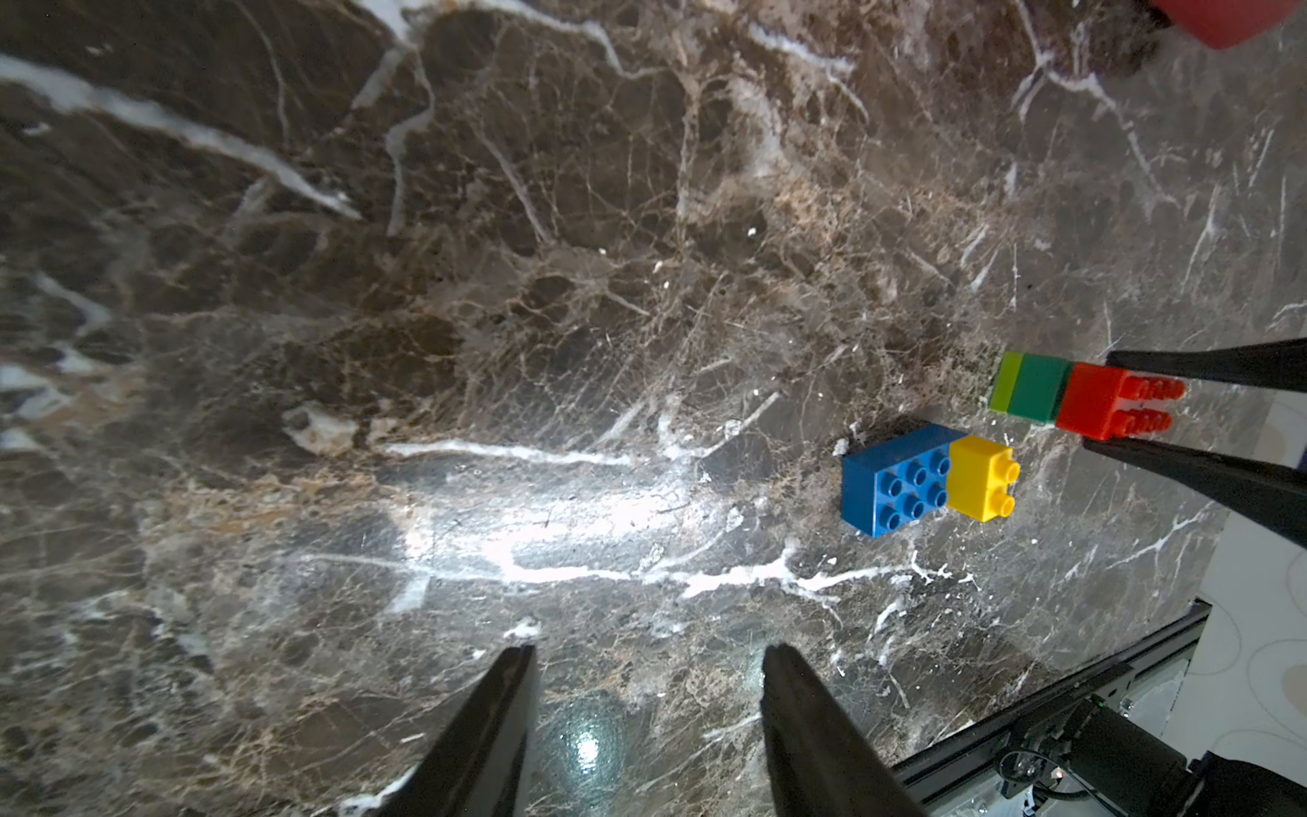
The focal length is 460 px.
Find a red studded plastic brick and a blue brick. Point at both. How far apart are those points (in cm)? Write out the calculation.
Red studded plastic brick: pixel (1109, 401), depth ≈ 21.1 cm
Blue brick: pixel (896, 474), depth ≈ 20.7 cm
Difference across the image ≈ 10.6 cm
Depth difference = 21.1 - 20.7 = 0.4 cm
Straight-line distance = √(difference across the image² + depth difference²) = √(10.6² + 0.4²) = 10.6 cm
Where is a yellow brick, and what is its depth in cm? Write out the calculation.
Location: (987, 469)
Edge pixels: (975, 518), (987, 440)
Apparent size = √((987 - 975)² + (518 - 440)²) = 79 px
Actual size ≈ 3.5 cm
Depth = focal length · actual size / apparent size = 460 · 3.5 / 79 = 20.4 cm
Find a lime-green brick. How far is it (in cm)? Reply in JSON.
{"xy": [1009, 367], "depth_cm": 25.1}
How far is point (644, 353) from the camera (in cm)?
16.2
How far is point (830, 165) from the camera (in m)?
0.18
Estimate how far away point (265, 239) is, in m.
0.11
